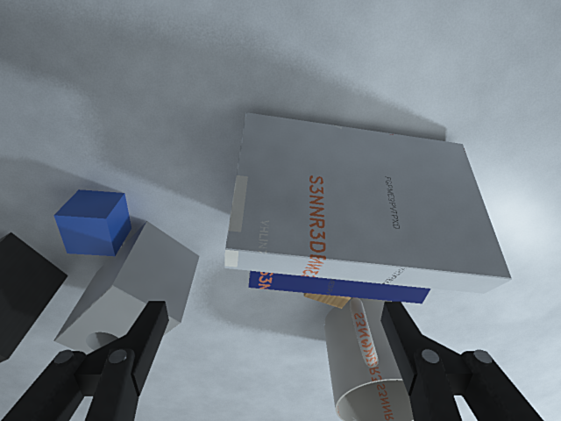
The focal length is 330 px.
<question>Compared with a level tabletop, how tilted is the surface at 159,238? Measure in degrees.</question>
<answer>90</answer>
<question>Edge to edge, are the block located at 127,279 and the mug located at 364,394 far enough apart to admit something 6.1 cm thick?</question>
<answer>yep</answer>
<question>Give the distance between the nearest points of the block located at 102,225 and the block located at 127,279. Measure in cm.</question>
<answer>0.4</answer>
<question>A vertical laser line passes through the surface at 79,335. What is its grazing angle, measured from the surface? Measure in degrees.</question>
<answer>90</answer>
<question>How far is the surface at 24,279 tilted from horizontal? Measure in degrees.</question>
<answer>90</answer>
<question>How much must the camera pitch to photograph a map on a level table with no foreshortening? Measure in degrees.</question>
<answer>34</answer>
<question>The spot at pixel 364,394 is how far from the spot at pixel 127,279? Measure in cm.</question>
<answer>22.3</answer>
